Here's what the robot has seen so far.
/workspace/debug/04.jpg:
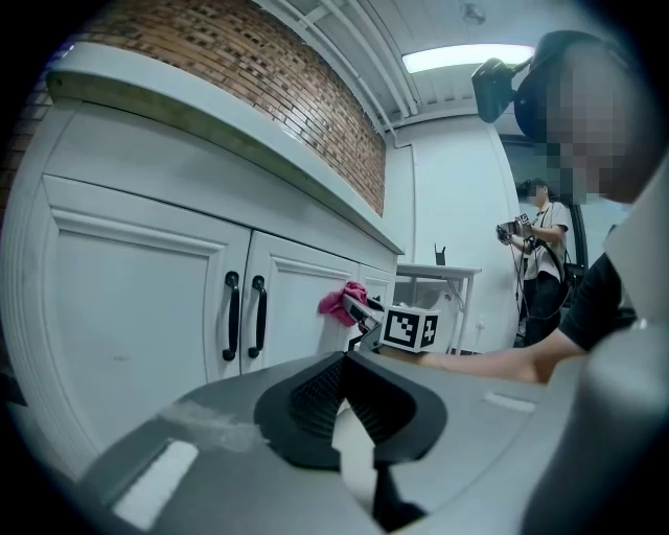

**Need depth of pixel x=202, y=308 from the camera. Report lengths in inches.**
6.2

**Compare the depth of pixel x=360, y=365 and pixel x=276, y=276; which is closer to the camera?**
pixel x=360, y=365

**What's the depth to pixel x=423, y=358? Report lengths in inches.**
9.0

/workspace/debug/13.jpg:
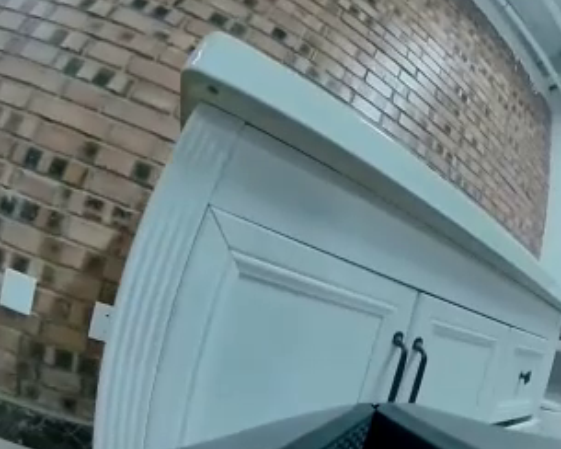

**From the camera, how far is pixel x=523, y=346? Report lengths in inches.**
16.7

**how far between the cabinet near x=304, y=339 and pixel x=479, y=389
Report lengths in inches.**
15.3

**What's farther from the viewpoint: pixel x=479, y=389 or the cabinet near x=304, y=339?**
pixel x=479, y=389

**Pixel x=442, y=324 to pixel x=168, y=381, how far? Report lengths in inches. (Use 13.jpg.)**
14.4

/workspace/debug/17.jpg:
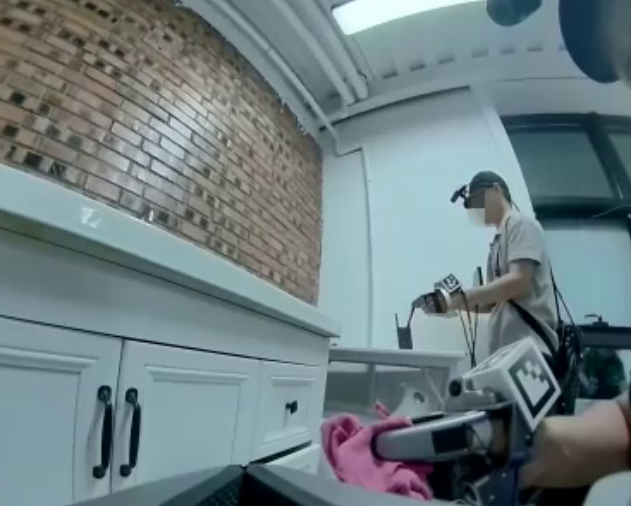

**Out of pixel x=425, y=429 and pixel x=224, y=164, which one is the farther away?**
pixel x=224, y=164

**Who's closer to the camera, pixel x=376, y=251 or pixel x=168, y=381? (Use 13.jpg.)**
pixel x=168, y=381

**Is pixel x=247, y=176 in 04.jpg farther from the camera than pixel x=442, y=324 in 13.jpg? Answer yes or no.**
No

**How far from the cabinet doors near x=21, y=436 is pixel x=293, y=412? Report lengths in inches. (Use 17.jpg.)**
21.9

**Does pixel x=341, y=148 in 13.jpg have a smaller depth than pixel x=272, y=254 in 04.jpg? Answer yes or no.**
No

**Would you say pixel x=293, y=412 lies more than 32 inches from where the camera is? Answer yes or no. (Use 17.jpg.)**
No

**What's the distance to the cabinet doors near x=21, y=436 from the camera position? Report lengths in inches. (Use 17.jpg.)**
4.2

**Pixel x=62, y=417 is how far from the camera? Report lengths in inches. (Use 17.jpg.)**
6.1

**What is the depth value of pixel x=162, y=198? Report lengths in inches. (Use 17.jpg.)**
33.7

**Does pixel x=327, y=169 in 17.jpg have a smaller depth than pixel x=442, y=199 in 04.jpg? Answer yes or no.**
No

